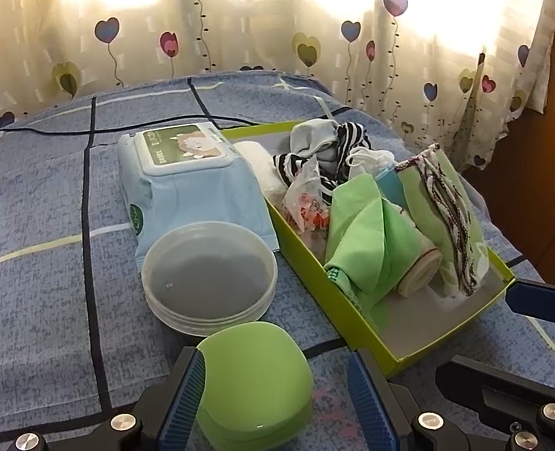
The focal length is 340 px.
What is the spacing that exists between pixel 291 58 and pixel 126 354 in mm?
656

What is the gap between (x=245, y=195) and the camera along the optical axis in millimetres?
230

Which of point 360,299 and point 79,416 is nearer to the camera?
point 79,416

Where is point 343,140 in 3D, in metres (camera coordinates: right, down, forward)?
(0.062, -0.082, 0.313)

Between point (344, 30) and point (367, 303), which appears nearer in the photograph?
point (367, 303)

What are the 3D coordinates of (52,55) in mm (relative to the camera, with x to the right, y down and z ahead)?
(-375, -305, 433)

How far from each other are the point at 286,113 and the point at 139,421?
1.543ft

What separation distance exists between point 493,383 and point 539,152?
99.7 cm

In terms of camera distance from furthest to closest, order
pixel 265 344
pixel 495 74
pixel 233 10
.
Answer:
1. pixel 495 74
2. pixel 233 10
3. pixel 265 344

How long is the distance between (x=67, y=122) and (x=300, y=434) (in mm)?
500

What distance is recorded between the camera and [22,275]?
0.21 m

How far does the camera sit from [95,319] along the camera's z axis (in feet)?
0.65

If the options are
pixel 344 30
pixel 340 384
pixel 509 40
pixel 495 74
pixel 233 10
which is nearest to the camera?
pixel 340 384

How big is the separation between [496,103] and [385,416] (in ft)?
3.18

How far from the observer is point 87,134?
402 mm

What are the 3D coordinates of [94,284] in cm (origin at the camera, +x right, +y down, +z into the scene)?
(-13.3, 4.0, 21.9)

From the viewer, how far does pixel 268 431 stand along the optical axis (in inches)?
4.46

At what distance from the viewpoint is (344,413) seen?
0.17 meters

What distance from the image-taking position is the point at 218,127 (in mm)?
429

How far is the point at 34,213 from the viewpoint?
0.881 feet

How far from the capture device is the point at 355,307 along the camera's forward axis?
190 mm

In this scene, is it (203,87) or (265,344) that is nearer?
(265,344)

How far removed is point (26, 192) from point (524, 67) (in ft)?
3.48
